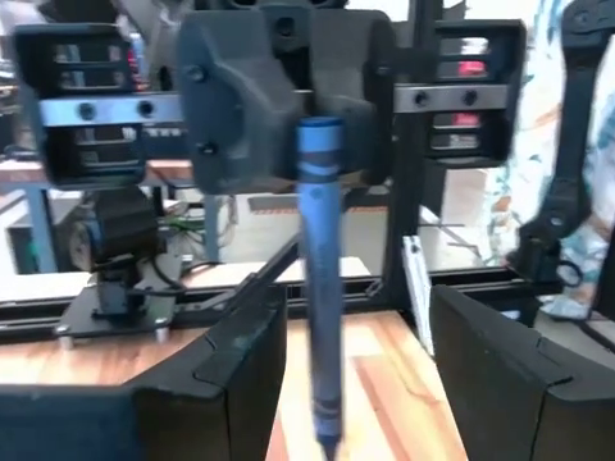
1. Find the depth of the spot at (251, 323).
I'd estimate 7.9 cm.
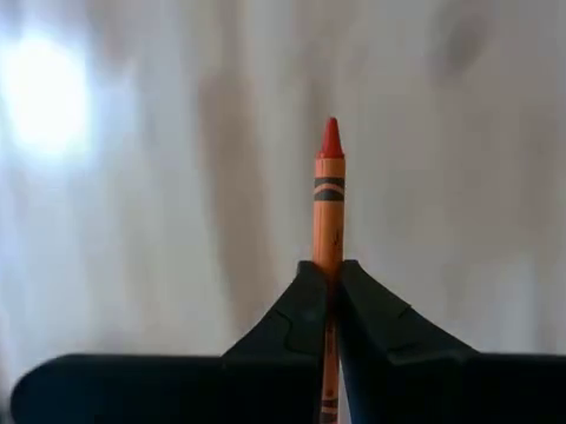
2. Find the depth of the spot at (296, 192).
I'd estimate 22.0 cm.
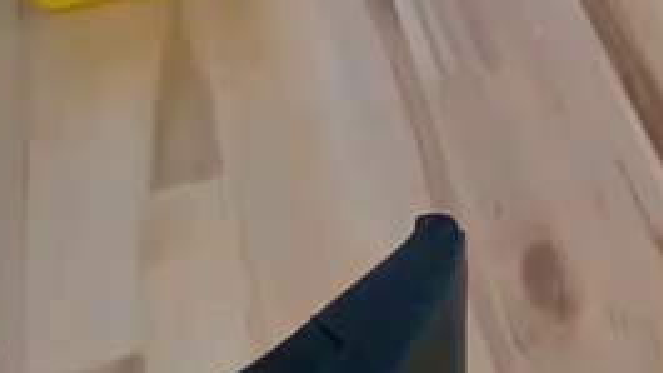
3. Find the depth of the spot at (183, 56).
I'd estimate 41.0 cm.
